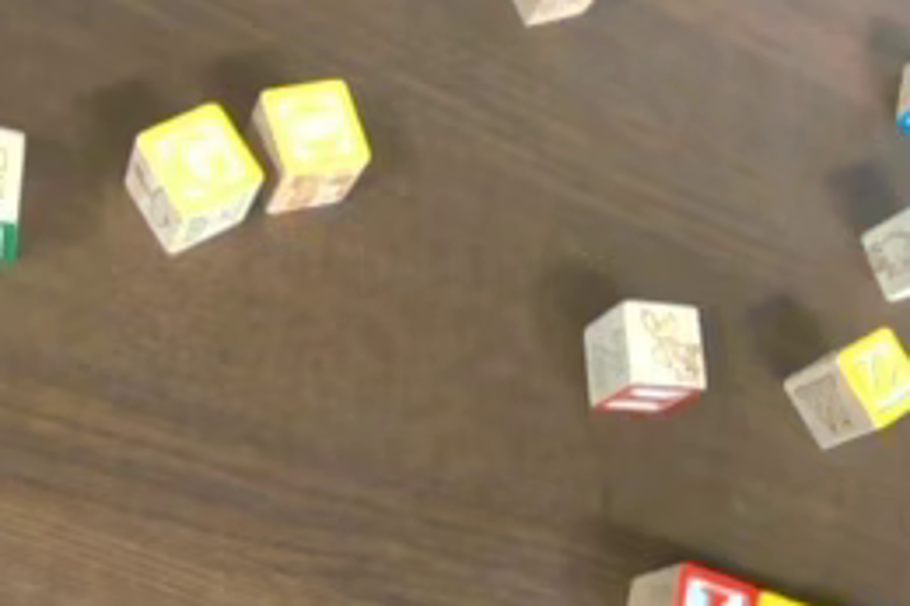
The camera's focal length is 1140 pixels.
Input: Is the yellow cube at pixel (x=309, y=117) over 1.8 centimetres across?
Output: yes
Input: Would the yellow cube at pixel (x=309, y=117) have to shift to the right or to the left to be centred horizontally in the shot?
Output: right
